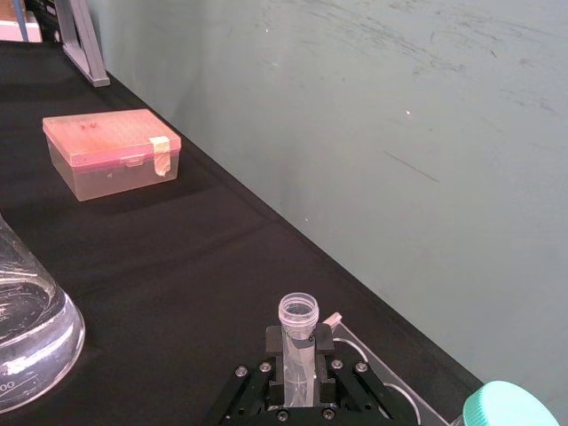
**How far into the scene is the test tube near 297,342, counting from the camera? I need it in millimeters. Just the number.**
147

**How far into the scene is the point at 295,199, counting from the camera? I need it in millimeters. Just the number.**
886

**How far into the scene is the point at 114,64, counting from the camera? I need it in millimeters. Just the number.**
1382

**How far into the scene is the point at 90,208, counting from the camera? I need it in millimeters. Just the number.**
352

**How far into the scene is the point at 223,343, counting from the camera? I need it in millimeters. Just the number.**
278

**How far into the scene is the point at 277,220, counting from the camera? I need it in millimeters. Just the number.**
409

